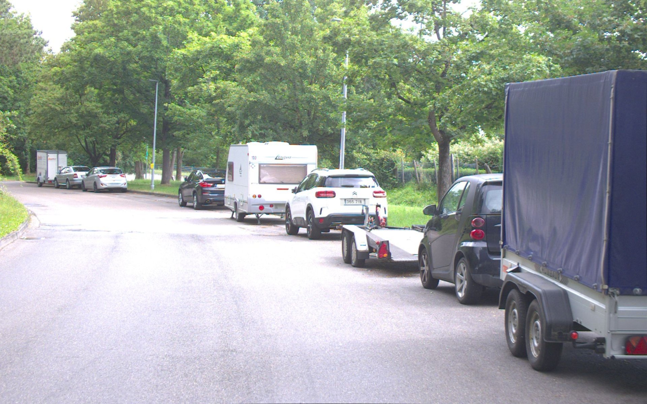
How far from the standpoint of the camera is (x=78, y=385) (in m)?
8.55

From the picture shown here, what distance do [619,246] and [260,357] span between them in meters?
3.34

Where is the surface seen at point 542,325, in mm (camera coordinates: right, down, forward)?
(1759, 1014, 9202)

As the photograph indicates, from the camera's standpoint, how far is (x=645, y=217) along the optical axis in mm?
7938

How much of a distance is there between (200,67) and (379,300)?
3940 centimetres

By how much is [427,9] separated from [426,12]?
0.10m

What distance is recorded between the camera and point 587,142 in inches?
344

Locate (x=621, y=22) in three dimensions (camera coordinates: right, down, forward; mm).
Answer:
(4109, -2391, 15798)

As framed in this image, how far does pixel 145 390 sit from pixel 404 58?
799 inches

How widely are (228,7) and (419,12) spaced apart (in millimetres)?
40302

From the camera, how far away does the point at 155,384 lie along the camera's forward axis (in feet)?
28.7

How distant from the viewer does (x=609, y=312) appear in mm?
8274

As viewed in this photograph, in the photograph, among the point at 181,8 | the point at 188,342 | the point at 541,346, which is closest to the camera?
the point at 541,346

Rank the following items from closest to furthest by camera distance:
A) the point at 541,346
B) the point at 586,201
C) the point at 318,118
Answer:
the point at 586,201 < the point at 541,346 < the point at 318,118

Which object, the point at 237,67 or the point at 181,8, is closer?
the point at 237,67

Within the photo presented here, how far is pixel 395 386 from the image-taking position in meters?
8.57

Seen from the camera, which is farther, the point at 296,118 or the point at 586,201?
the point at 296,118

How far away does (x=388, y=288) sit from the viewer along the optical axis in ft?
52.2

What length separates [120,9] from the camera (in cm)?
6437

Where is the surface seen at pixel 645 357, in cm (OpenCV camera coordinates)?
(219, 107, 779)

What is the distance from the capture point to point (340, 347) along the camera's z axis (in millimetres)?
10370

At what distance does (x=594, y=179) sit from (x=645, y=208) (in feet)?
2.59

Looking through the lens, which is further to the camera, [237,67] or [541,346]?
[237,67]
